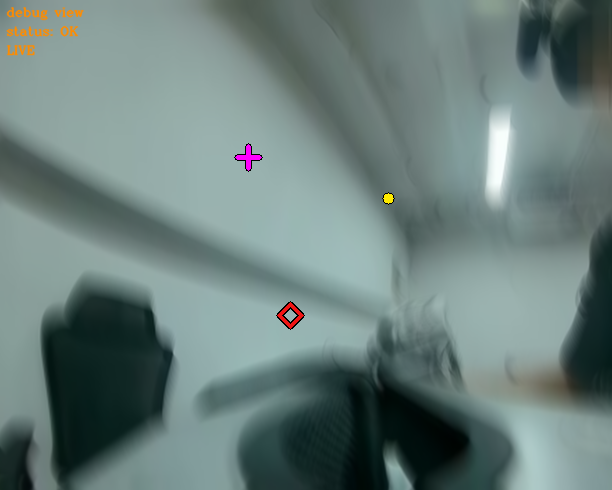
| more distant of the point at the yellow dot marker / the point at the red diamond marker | point at the yellow dot marker |
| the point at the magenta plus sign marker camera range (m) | 1.2 |
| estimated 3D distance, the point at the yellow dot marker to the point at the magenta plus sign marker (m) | 2.2 |
